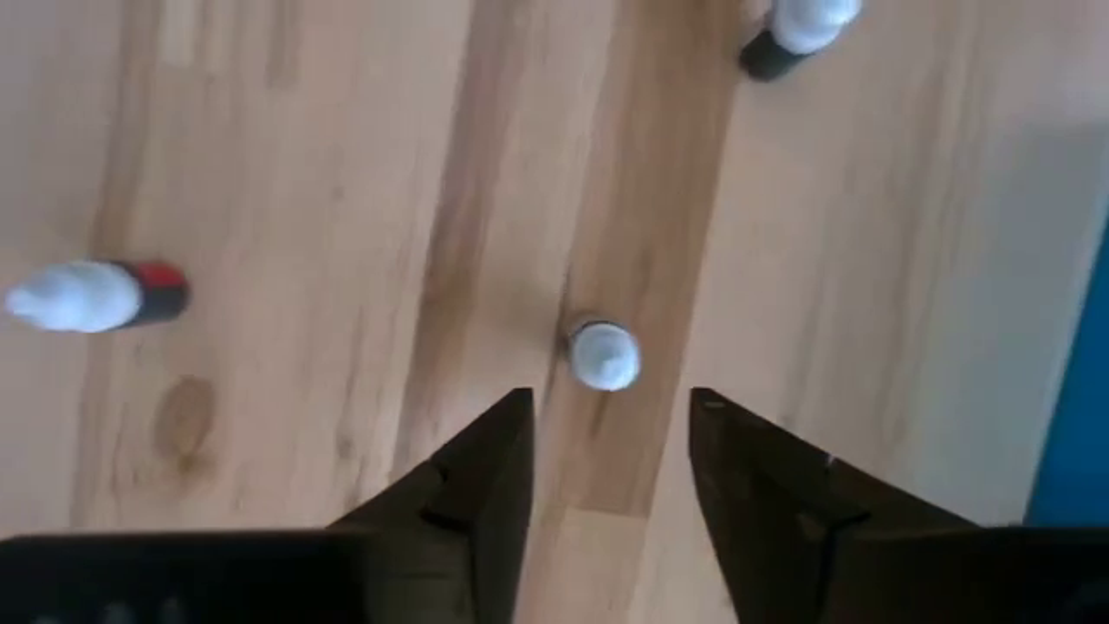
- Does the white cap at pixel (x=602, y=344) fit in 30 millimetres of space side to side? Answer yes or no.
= Yes
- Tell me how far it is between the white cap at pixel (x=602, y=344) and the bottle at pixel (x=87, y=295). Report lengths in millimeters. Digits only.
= 127
